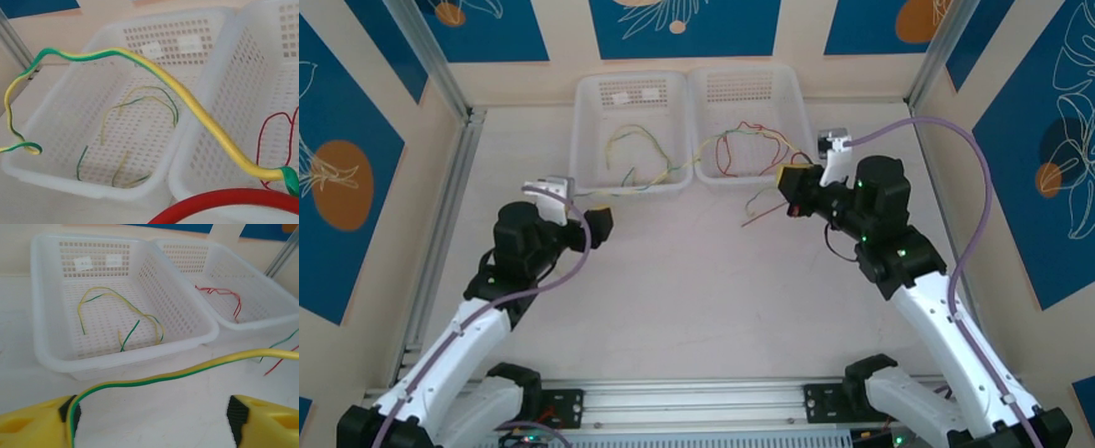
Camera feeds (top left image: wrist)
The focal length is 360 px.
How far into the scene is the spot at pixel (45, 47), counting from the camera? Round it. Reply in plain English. Close to 89 cm.
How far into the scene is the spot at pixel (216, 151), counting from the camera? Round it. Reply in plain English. Close to 43 cm.
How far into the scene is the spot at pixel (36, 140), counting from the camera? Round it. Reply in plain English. Close to 54 cm.
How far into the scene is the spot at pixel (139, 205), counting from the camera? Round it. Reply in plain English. Close to 47 cm.
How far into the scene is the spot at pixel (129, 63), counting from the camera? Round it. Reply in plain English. Close to 70 cm.
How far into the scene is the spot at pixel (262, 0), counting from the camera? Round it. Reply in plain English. Close to 53 cm.
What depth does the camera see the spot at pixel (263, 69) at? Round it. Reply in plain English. Looks like 55 cm.
